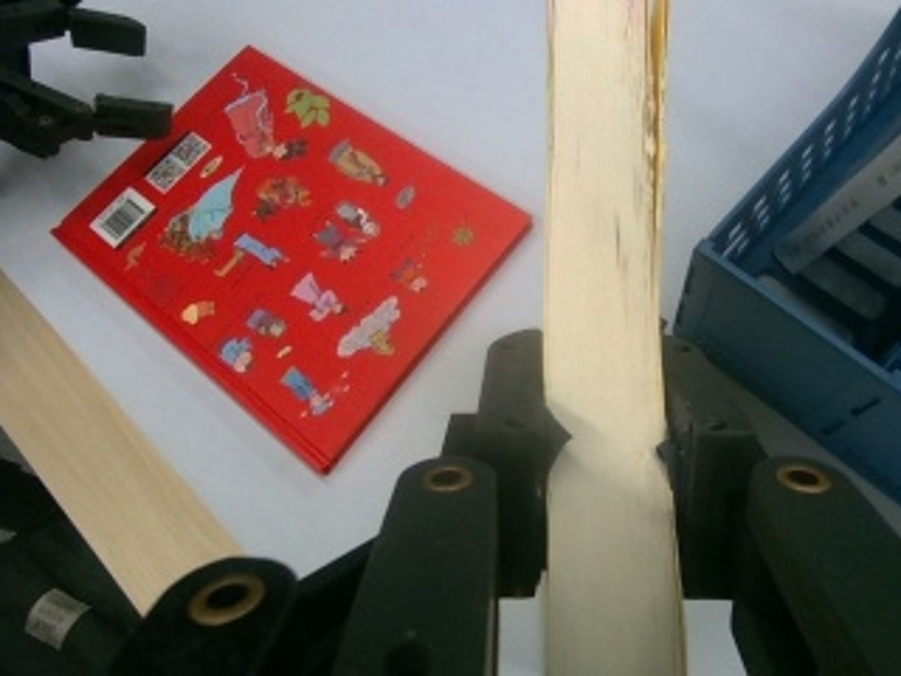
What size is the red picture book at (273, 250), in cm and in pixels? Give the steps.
Physical size ≈ 17.3 cm
Edges: (187, 354), (378, 125)
Size in pixels = √((378 - 187)² + (354 - 125)²) = 298 px
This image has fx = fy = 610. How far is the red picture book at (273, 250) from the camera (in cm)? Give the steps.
Depth = focal length · physical size / size in pixels = 610 · 17.3 / 298 = 35.4 cm
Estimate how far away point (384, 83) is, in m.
0.399
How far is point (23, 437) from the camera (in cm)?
36.4
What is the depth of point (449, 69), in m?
0.397
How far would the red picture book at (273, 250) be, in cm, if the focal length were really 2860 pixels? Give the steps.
Depth = focal length · physical size / size in pixels = 2860 · 17.3 / 298 = 166.0 cm
